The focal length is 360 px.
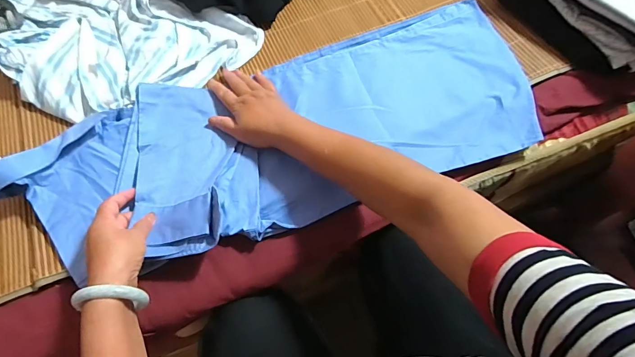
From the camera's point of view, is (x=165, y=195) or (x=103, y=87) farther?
(x=103, y=87)

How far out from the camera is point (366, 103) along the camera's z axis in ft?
1.858

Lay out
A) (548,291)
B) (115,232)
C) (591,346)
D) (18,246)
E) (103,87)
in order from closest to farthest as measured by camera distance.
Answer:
(591,346)
(548,291)
(115,232)
(18,246)
(103,87)

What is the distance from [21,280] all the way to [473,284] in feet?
1.729

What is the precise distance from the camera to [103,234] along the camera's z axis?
1.326 feet

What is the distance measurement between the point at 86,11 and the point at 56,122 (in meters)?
0.221

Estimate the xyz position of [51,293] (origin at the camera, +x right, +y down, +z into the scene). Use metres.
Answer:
(-0.340, 0.147, 0.441)

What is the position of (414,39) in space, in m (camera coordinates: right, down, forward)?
(0.163, -0.235, 0.623)

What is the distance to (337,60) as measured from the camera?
60.0 centimetres

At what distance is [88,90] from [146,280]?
0.310 m

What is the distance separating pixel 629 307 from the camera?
226 millimetres

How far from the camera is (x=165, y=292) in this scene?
0.467m

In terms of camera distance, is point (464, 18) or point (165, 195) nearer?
point (165, 195)

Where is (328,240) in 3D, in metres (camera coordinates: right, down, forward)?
(0.017, 0.098, 0.565)

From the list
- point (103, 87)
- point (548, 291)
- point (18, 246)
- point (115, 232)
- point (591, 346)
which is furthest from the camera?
point (103, 87)

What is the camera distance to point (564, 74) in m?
0.586

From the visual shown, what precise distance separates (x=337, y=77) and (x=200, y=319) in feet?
1.469

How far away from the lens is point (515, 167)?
55.4 cm

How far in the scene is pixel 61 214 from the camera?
18.52 inches

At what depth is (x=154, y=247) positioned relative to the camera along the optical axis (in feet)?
1.458

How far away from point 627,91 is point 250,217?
613 millimetres

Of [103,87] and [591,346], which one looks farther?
[103,87]

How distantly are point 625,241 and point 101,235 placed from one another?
770 millimetres
